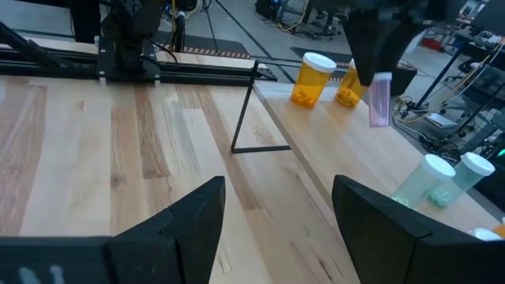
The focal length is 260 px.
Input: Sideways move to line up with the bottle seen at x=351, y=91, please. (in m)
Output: right 0.137 m
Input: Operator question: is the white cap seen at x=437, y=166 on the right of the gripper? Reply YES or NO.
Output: YES
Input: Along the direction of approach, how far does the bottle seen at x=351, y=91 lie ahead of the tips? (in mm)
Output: 306 mm
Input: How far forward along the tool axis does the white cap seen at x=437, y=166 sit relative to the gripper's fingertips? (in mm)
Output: 101 mm
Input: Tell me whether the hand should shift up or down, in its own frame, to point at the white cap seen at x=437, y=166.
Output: down
